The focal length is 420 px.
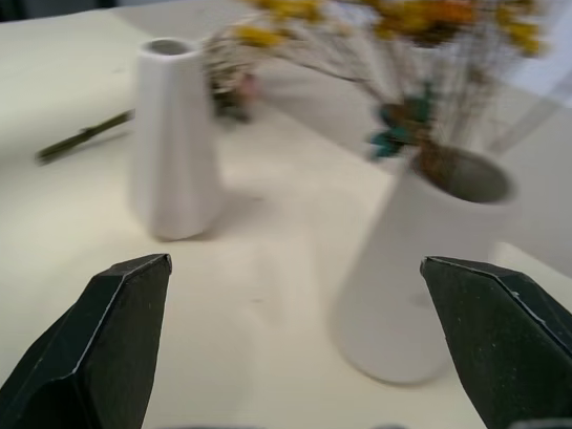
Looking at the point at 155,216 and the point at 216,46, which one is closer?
the point at 155,216

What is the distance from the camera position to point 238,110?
51.7cm

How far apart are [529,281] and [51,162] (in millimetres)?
426

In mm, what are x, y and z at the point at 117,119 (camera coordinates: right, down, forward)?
(-184, -104, 442)

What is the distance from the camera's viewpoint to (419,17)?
16.1 centimetres

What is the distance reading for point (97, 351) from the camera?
0.059 m

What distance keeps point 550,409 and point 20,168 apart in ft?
1.441

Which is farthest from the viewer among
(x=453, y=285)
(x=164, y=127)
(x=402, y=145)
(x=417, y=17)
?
(x=164, y=127)

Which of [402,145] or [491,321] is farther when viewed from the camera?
[402,145]

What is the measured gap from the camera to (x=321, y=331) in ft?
0.971

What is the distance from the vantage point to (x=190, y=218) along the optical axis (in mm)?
331

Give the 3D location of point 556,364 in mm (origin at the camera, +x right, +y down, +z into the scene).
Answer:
(41, 23, 63)

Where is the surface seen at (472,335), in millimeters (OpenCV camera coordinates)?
(37, 24, 84)

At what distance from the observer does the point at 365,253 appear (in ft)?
0.795

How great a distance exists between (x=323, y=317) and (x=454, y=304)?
8.79 inches

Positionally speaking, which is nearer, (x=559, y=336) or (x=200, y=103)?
(x=559, y=336)

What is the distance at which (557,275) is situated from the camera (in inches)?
15.30

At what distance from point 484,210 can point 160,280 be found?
0.504 ft

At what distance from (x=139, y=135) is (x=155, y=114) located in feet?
0.084

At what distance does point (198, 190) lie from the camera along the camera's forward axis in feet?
1.055

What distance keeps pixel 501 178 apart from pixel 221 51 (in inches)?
14.28

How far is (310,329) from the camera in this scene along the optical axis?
29.6 cm

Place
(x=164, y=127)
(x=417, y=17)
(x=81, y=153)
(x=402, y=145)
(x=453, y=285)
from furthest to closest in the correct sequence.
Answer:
(x=81, y=153) → (x=164, y=127) → (x=402, y=145) → (x=417, y=17) → (x=453, y=285)
